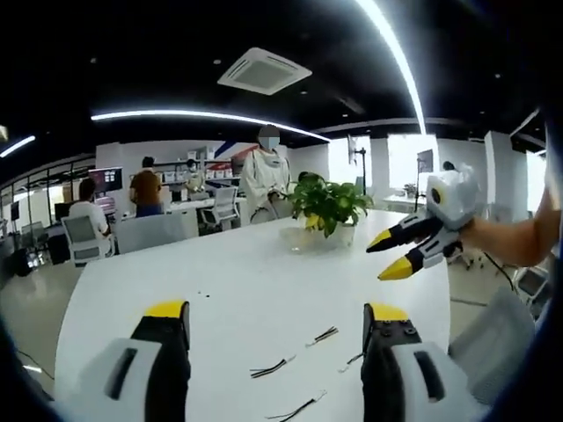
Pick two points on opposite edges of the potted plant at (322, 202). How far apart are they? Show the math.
Actual span ≈ 31.8 cm
Edge pixels: (296, 186), (357, 223)
Span in pixels = √((357 - 296)² + (223 - 186)²) = 71 px
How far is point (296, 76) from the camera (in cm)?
204.9
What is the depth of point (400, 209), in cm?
279.0
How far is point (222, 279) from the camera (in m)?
0.57
